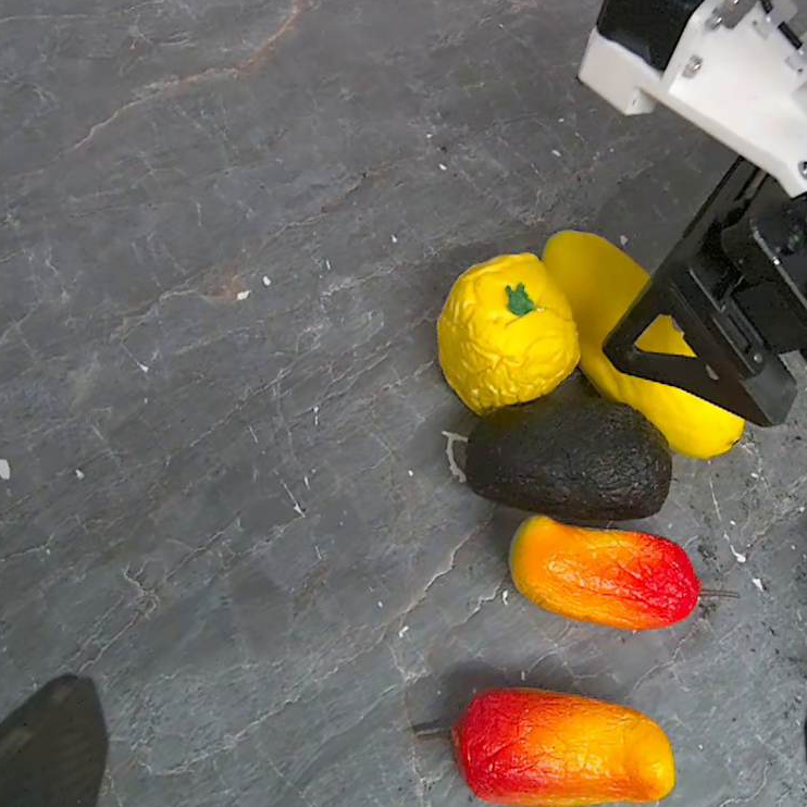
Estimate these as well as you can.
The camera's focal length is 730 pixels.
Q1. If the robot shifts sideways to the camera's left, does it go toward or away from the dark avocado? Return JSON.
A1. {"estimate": "away from"}

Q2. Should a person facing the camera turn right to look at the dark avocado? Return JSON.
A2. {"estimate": "no"}

